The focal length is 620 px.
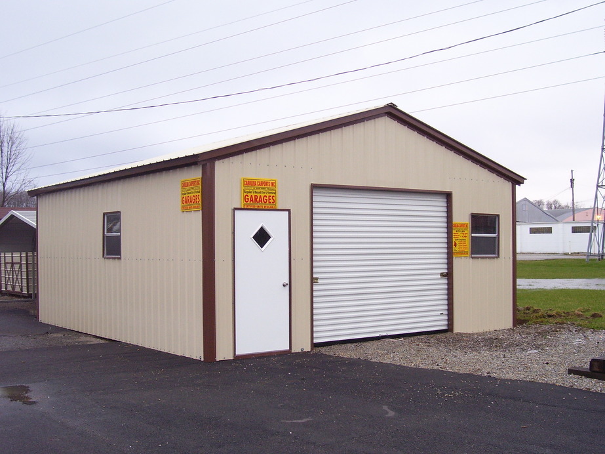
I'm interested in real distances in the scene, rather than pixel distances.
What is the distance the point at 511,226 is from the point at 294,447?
30.6ft

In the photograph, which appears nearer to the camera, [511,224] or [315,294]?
[315,294]

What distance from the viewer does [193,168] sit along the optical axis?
9969 millimetres

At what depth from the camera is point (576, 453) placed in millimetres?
5453

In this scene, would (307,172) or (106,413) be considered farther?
(307,172)

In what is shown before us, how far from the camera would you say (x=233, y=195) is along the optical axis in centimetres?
984

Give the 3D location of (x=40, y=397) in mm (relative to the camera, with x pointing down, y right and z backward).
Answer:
(2077, -3189, -7570)

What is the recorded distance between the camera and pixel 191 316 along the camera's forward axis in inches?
391

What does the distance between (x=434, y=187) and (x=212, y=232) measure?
16.1ft

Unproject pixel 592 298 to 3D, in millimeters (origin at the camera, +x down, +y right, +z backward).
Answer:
(2059, 8387, -18016)

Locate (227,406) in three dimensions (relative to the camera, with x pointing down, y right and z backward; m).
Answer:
(2.03, -0.85, -7.05)

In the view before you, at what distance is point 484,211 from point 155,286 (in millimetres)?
6876

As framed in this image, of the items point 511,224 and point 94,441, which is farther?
point 511,224

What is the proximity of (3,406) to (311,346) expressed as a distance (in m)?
4.88

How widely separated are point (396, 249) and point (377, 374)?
371cm

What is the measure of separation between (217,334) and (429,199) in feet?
17.3

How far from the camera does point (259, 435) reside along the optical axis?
19.6 feet

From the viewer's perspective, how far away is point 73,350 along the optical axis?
36.4 ft

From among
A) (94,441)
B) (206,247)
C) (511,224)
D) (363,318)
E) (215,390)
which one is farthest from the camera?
(511,224)

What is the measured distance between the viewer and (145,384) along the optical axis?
8.20 meters

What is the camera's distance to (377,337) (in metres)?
11.5

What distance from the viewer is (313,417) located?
21.6 feet

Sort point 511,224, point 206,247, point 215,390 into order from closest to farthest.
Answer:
point 215,390 → point 206,247 → point 511,224
